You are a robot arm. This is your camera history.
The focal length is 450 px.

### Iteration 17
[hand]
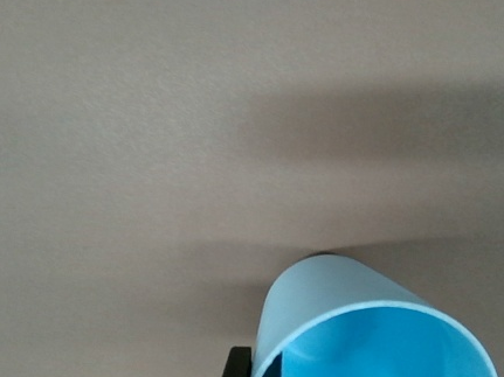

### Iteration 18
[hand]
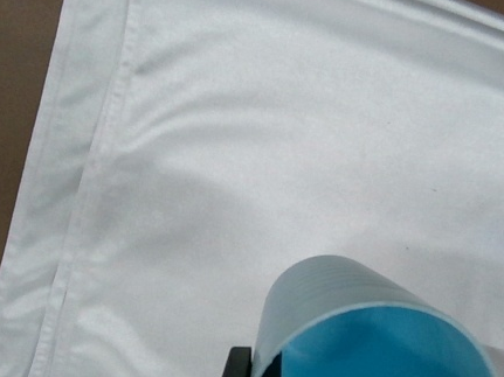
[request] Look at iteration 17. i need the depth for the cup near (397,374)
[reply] The z-distance from the camera to the cup near (397,374) is 7.3 in.
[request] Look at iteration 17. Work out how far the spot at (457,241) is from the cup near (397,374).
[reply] The distance separating the spot at (457,241) and the cup near (397,374) is roughly 2.6 in.
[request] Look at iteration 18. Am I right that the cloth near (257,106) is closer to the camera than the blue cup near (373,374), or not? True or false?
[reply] false
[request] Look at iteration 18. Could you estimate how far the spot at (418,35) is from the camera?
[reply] From the lens, the spot at (418,35) is about 12.2 in away.
